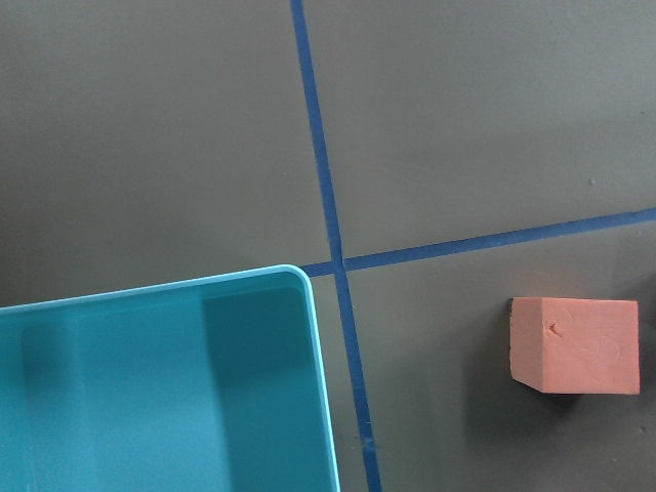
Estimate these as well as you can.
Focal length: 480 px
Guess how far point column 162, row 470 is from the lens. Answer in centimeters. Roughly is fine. 36 cm
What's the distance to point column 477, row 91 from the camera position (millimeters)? 382 mm
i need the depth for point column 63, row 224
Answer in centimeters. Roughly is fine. 38 cm
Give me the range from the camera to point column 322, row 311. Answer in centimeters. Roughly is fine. 37 cm
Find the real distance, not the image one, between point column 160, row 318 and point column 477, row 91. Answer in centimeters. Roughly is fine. 31 cm
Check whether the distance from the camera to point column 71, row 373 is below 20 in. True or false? True
